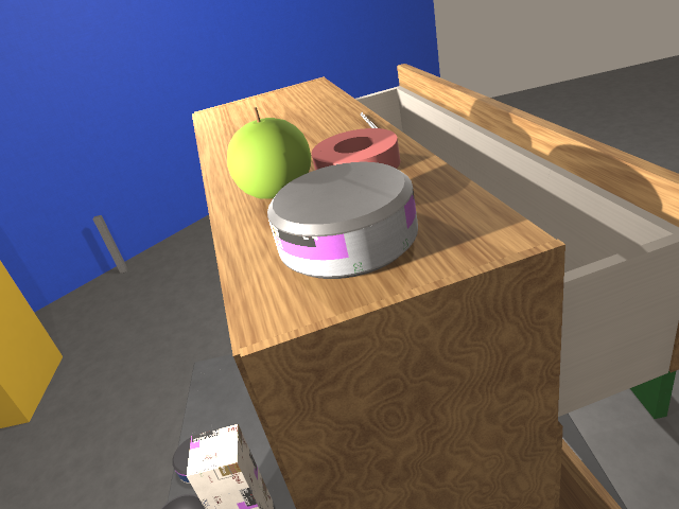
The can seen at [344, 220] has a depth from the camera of 0.266 meters.
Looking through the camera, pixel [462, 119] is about 0.554 meters away.
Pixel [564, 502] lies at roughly 0.701 meters from the camera.
